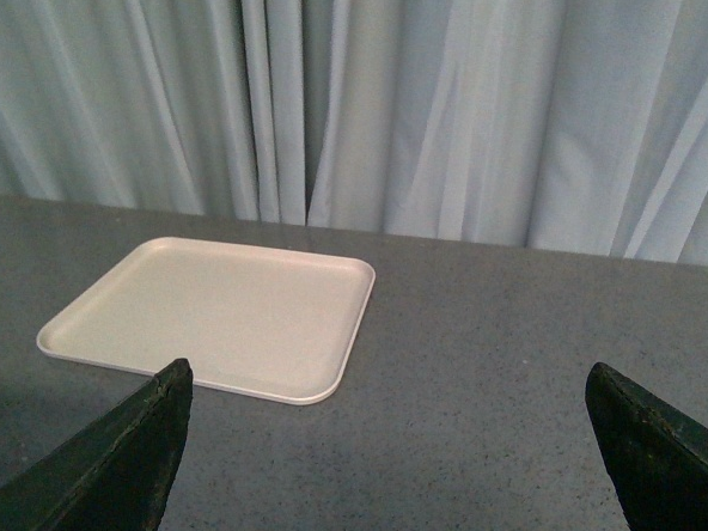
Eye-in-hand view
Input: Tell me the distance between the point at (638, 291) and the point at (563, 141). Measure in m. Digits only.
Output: 0.189
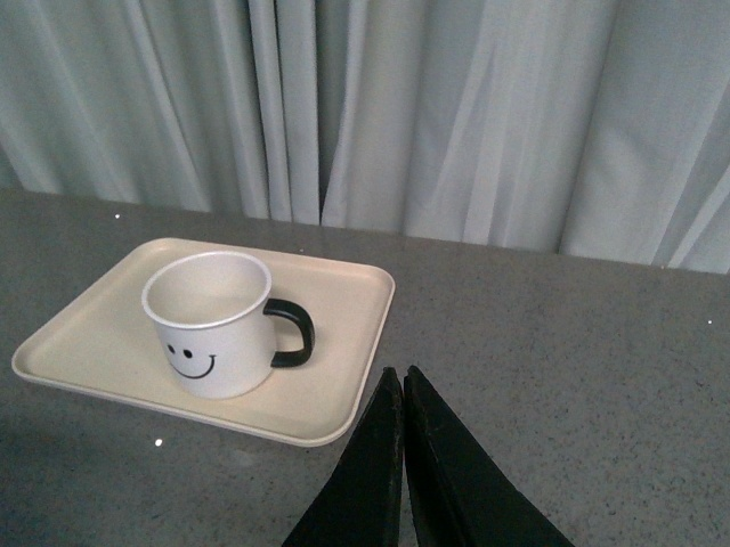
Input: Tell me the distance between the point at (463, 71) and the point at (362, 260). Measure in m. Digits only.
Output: 0.227
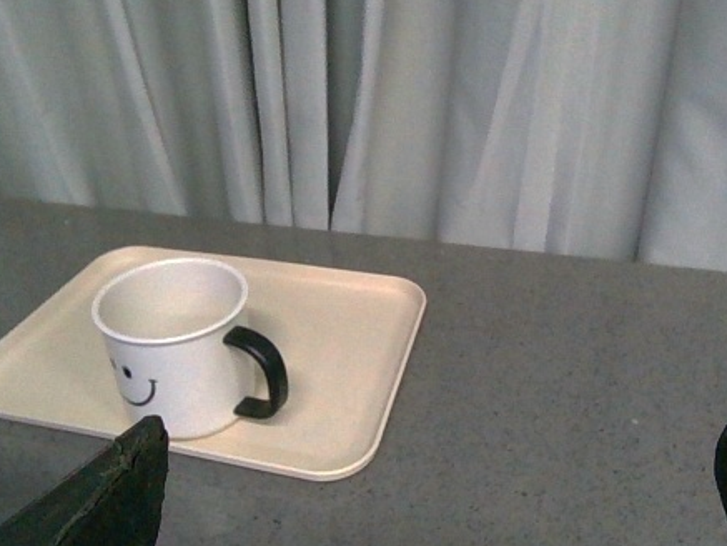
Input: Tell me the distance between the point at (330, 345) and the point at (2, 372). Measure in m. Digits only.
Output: 0.245
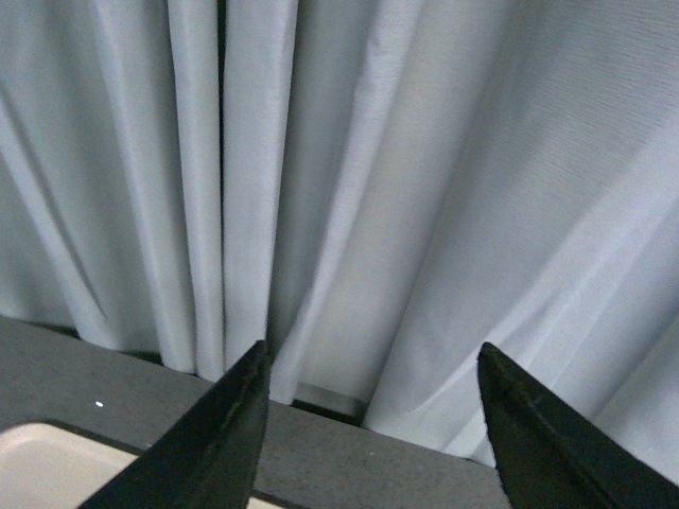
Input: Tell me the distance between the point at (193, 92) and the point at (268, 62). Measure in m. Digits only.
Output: 0.050
